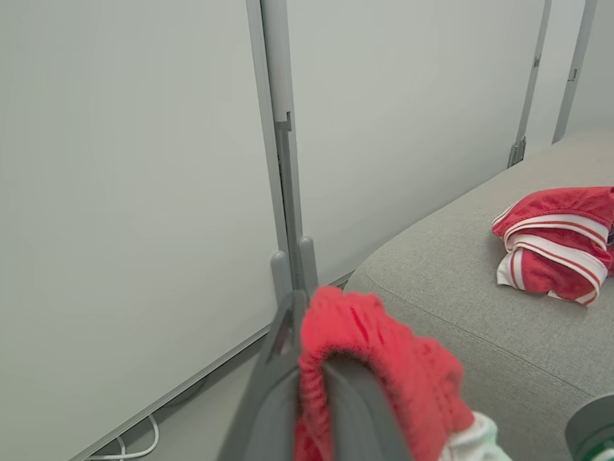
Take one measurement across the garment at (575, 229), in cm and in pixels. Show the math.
Physical size ≈ 12.4 cm
Edge pixels: (572, 188), (582, 303)
Size in pixels = √((582 - 572)² + (303 - 188)²) = 115 px
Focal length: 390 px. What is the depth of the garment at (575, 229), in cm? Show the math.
Depth = focal length × physical size / size in pixels = 390 × 12.4 / 115 = 42.1 cm
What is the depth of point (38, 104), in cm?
42.9
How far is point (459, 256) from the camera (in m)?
0.524
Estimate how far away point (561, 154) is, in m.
0.844
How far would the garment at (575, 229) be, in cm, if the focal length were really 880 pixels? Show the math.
Depth = focal length × physical size / size in pixels = 880 × 12.4 / 115 = 94.9 cm
